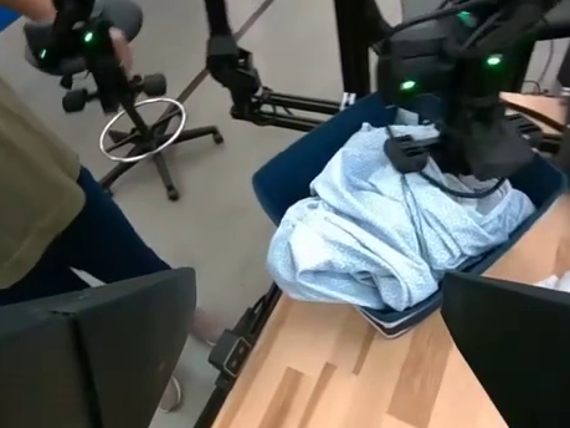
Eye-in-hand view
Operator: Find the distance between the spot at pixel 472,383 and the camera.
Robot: 46.3 cm
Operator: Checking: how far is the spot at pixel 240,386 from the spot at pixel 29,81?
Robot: 312.9 cm
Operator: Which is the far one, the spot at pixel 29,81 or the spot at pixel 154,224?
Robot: the spot at pixel 29,81
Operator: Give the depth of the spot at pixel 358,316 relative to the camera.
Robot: 54.0 cm
